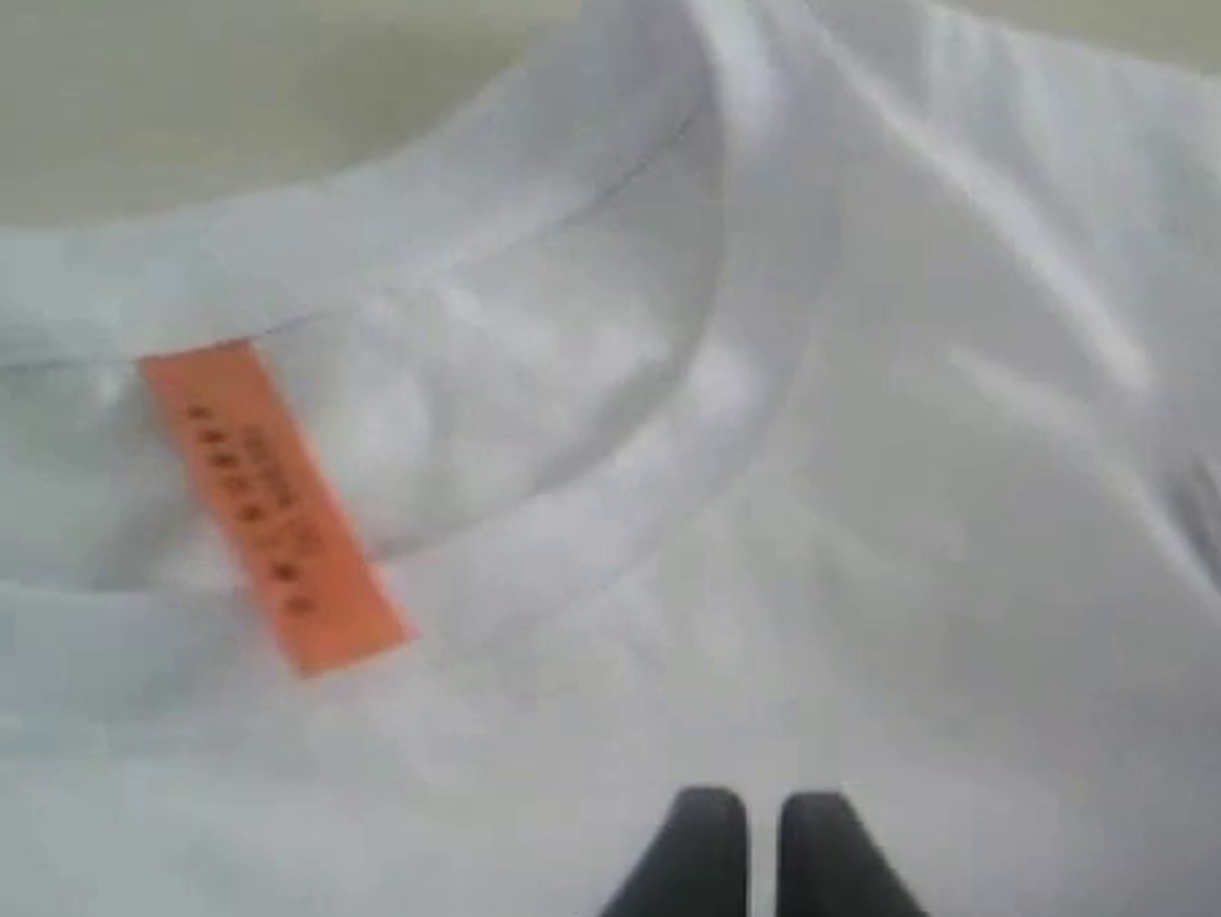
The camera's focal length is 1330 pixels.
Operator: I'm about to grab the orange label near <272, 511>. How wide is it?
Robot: 1.4 centimeters
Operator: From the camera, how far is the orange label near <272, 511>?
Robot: 16.5 centimeters
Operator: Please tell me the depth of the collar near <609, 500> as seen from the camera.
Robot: 18.8 centimeters
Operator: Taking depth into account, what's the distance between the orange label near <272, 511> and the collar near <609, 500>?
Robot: 4.4 centimeters
